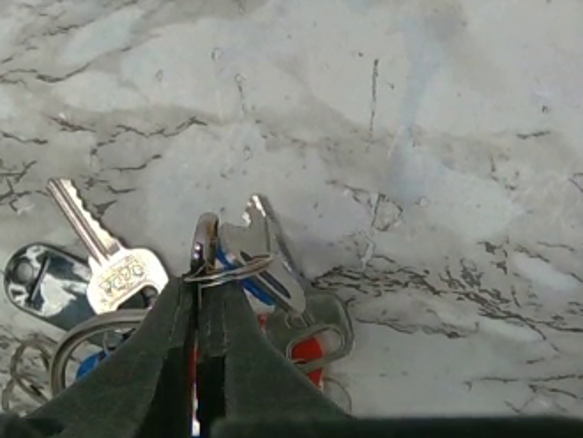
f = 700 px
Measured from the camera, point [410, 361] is 20 centimetres away.
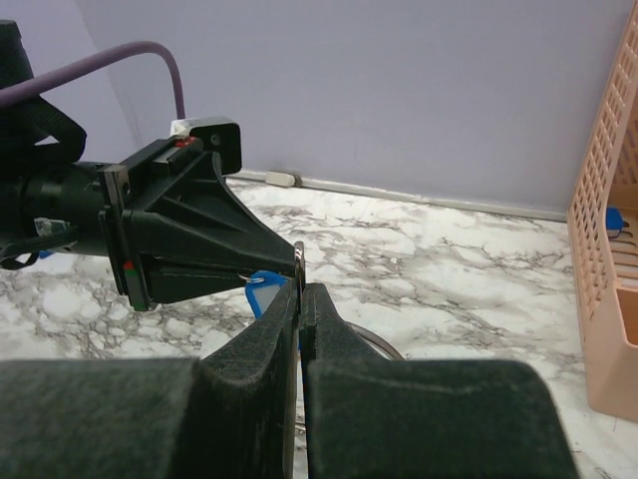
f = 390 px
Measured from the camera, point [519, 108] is 51 centimetres away.
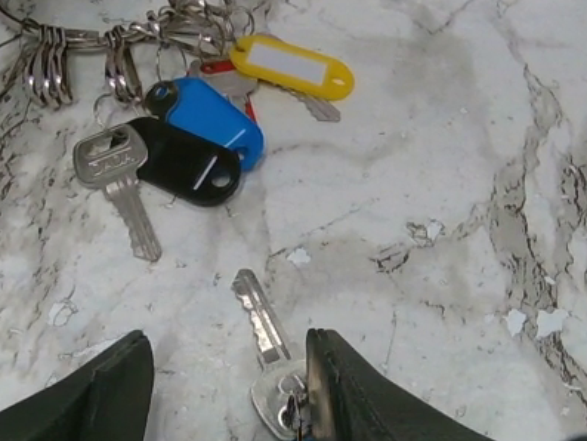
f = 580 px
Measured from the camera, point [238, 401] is 15 centimetres away.
